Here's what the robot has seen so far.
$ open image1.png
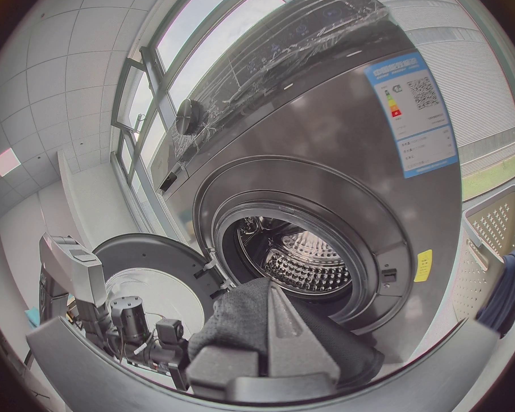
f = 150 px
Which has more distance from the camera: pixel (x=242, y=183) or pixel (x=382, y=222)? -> As for pixel (x=382, y=222) and pixel (x=242, y=183), the farther away is pixel (x=242, y=183).
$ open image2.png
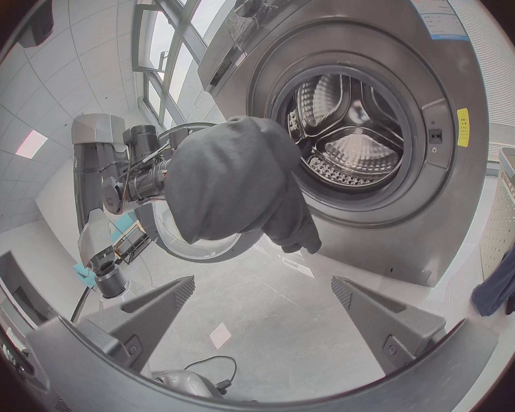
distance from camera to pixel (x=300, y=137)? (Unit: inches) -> From the lens, pixel (x=300, y=137) is about 23.4 in away.
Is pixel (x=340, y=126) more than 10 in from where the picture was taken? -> Yes
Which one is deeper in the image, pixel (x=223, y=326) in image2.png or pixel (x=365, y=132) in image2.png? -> For pixel (x=365, y=132) in image2.png versus pixel (x=223, y=326) in image2.png, the deeper object is pixel (x=223, y=326) in image2.png.
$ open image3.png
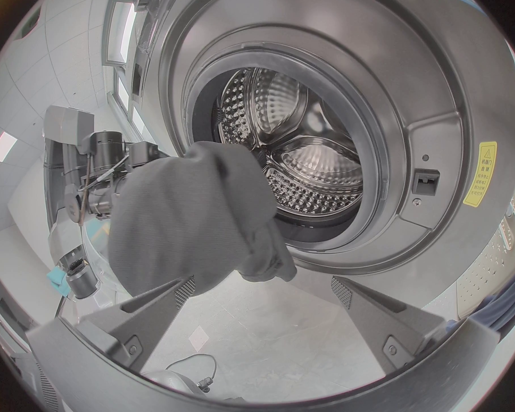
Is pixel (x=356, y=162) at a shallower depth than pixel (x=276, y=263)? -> No
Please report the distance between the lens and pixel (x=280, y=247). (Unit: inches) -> From the viewpoint of this photo, pixel (x=280, y=247) is 8.5 in away.
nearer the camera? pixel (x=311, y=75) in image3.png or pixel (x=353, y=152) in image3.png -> Between pixel (x=311, y=75) in image3.png and pixel (x=353, y=152) in image3.png, the one more in the foreground is pixel (x=311, y=75) in image3.png.
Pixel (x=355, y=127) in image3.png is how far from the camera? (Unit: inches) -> The depth at pixel (x=355, y=127) in image3.png is 3.4 in.
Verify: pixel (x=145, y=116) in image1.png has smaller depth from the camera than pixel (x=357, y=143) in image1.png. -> No
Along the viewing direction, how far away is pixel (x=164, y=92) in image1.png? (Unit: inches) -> Pixel (x=164, y=92) in image1.png appears at a camera distance of 46.1 in.
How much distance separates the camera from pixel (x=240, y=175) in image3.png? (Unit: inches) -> From the lens, pixel (x=240, y=175) in image3.png is about 4.7 in away.
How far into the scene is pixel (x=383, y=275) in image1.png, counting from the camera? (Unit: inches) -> The depth at pixel (x=383, y=275) in image1.png is 6.0 in.
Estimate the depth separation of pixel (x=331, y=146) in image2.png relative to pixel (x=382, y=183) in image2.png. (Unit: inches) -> With pixel (x=382, y=183) in image2.png set to zero depth, pixel (x=331, y=146) in image2.png sits at 10.4 in.
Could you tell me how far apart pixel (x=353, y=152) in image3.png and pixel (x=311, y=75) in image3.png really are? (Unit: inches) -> Going straight from pixel (x=353, y=152) in image3.png to pixel (x=311, y=75) in image3.png covers 13.8 in.
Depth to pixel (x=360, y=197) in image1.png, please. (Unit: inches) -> In camera coordinates, pixel (x=360, y=197) in image1.png has a depth of 5.4 in.
